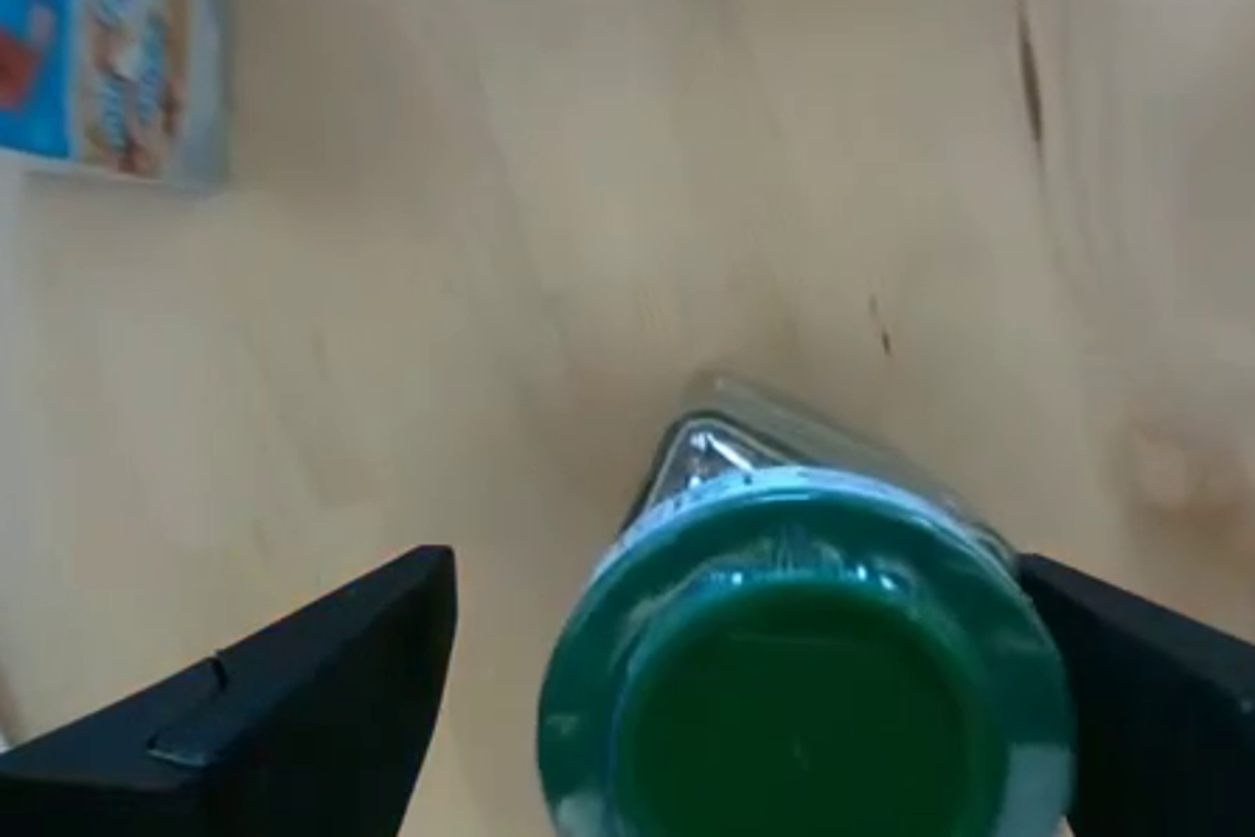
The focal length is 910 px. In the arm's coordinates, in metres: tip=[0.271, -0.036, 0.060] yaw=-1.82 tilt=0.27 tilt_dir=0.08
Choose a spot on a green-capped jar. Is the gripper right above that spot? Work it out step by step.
Green-capped jar: pixel (801, 717)
Where the gripper would land: (721, 589)
Error right in the picture ≈ 0.007 m
Error up in the picture ≈ -0.001 m
Picture right, in the arm's axes = (cos(yaw), sin(yaw)) = (cos(-1.82), sin(-1.82)) = (-0.247, -0.969)
Picture up, in the arm's axes = (-sin(yaw), cos(yaw)) = (0.969, -0.247)
Move = error right × picture right + error up × picture up = 0.007 × (-0.247, -0.969) + (-0.001) × (0.969, -0.247) = (-0.003, -0.007) m
Goal = tip + move = (0.271, -0.036) + (-0.003, -0.007) = (0.268, -0.043) m
Distance to move = √((-0.003)² + (-0.007)²) = 0.008 m
Lined up (within 0.02 m)? 0.008 < 0.02, so yes
